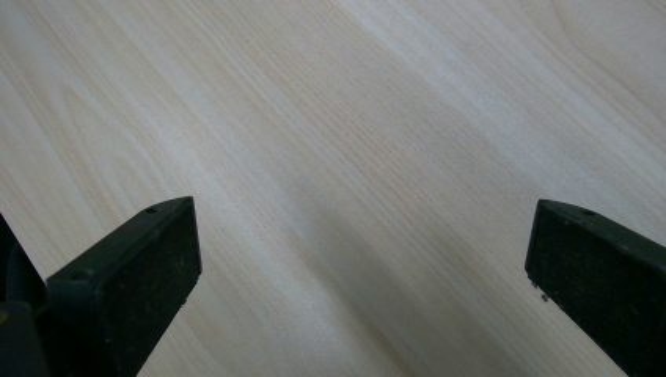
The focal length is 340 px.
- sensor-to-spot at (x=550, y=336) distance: 12 centimetres
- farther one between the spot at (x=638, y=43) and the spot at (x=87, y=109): The spot at (x=87, y=109)
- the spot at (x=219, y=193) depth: 15 centimetres
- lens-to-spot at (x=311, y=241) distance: 14 centimetres
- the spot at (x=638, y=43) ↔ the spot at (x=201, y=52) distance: 18 centimetres
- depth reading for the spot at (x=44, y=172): 17 centimetres
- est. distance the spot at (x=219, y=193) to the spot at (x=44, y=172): 10 centimetres
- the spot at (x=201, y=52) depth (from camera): 16 centimetres
